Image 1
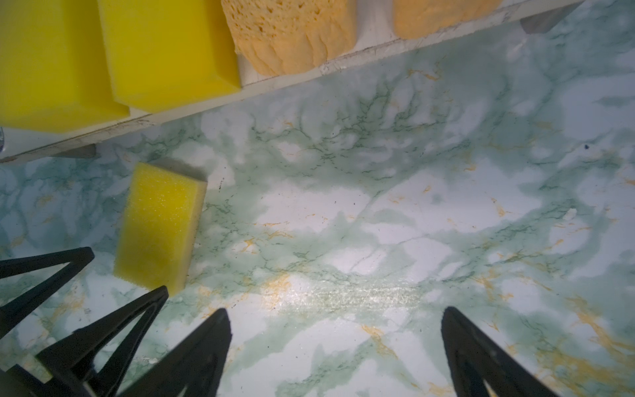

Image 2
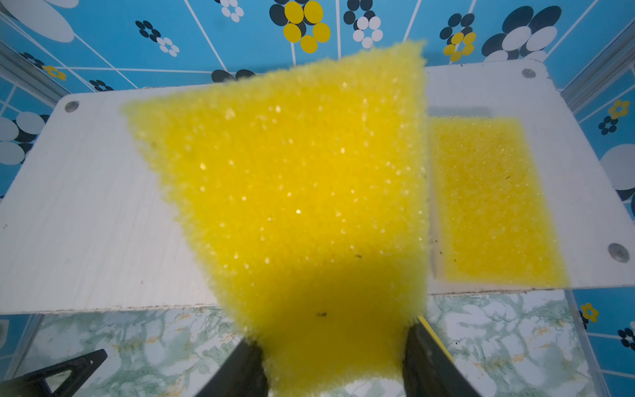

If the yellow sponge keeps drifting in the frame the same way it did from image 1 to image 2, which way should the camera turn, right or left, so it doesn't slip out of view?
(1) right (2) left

(1) right

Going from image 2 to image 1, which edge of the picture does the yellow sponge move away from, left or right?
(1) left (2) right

(2) right

